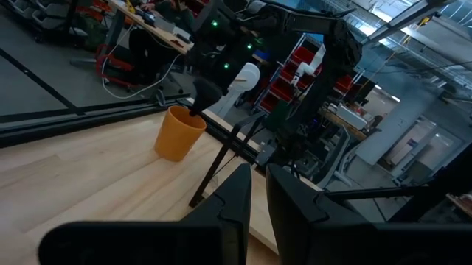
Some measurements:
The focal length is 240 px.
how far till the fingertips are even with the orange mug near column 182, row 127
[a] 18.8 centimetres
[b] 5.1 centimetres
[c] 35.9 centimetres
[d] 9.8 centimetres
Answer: [c]
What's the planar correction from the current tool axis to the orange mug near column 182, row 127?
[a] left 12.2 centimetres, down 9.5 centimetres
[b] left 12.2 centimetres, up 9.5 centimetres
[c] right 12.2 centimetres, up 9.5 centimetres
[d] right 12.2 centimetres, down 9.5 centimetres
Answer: [a]
